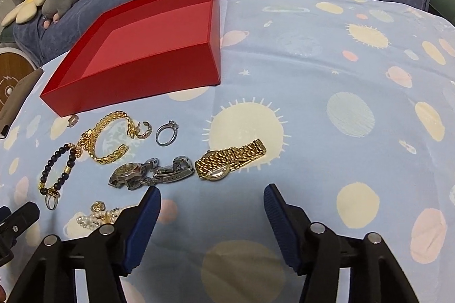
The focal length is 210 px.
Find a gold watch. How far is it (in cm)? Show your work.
Position in the image: (231, 162)
Endpoints: (198, 174), (260, 140)
Apparent span = √((260 − 198)² + (174 − 140)²) = 71 px
Real span ≈ 5.3 cm
Distance from the camera = focal length × real span ÷ apparent span = 210 × 5.3 ÷ 71 = 15.7 cm
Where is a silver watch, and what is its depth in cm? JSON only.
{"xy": [150, 172], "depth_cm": 16.3}
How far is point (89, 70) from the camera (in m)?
0.297
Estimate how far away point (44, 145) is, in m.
0.228
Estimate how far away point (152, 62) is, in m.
0.175
